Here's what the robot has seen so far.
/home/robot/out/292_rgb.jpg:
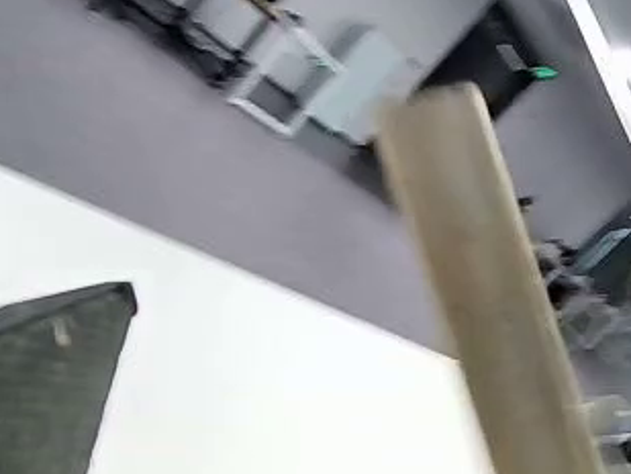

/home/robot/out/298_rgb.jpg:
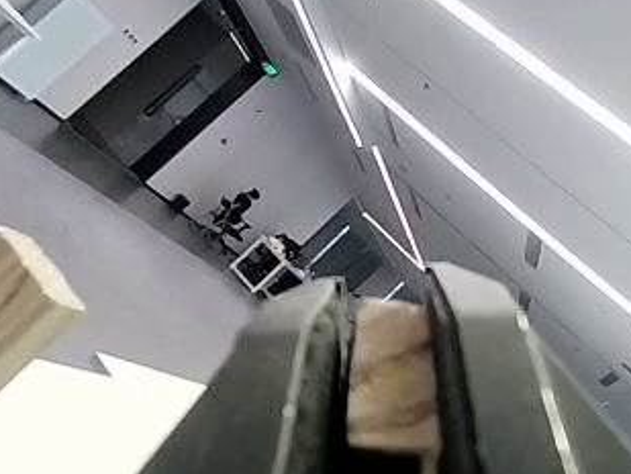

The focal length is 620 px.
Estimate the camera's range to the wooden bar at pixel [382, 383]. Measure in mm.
80 millimetres
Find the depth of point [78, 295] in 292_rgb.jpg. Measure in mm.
83 millimetres
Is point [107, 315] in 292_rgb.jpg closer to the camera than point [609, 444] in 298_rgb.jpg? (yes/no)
No
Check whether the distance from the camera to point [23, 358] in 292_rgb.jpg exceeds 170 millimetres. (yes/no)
No
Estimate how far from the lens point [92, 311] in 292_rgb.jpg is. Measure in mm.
85 millimetres
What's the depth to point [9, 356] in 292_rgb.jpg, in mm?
68 millimetres
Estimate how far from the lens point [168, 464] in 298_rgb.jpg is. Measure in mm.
62 millimetres
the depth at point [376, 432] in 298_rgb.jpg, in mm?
74 millimetres
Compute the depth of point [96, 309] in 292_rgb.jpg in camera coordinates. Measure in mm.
86 millimetres
